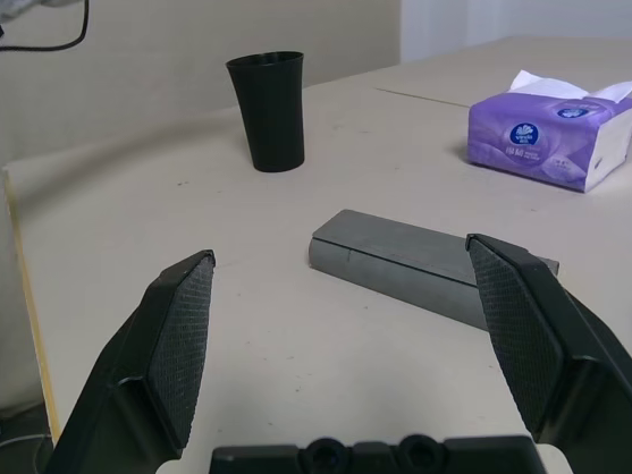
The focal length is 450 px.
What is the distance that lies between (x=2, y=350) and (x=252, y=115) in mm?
1049

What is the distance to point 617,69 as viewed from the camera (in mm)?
743

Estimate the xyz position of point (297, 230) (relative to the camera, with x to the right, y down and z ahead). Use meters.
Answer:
(-0.016, -0.005, 0.393)

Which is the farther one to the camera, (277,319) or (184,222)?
(184,222)

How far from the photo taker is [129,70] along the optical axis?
1.028 m

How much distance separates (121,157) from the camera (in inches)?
23.82

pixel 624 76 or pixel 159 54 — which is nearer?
pixel 624 76

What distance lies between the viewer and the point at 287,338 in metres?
0.280

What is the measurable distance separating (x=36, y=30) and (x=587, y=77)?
1.049 metres

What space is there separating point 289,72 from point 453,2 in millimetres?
1051

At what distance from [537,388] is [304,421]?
0.161 meters

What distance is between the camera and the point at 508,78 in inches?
30.01

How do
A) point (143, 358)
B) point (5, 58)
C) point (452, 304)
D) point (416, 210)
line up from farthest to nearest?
point (5, 58) > point (416, 210) > point (452, 304) > point (143, 358)

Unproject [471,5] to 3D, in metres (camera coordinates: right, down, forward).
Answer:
(0.434, -0.648, 1.243)

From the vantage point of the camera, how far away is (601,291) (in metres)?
0.289

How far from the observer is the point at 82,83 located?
987mm

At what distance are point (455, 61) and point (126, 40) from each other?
728 mm

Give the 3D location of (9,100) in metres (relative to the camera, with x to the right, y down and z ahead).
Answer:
(-0.653, -0.292, 0.929)

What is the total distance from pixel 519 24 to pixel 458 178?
3.073 feet

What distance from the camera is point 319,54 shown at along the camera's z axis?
129.0cm

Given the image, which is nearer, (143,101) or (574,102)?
(574,102)

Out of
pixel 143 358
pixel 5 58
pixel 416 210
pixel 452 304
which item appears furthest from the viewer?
pixel 5 58

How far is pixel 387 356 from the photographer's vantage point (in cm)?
26.0
